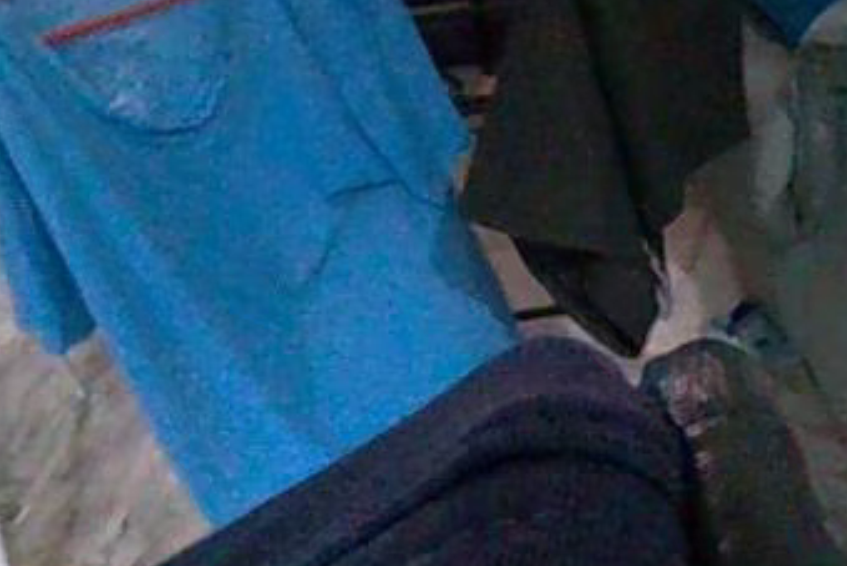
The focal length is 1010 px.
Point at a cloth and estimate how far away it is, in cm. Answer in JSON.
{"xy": [217, 173], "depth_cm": 87.7}
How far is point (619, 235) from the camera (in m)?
0.803
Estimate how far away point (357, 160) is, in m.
0.976
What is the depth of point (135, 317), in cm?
84.2
